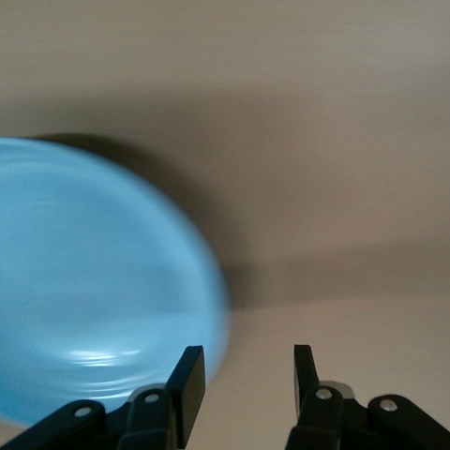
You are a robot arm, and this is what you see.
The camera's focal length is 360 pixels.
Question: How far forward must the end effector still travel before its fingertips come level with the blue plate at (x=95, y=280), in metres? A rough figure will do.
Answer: 0.06

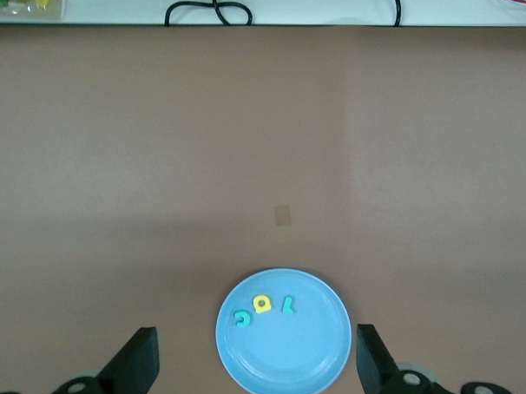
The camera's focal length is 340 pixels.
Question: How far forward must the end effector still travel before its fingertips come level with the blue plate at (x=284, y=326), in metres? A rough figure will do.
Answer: 0.33

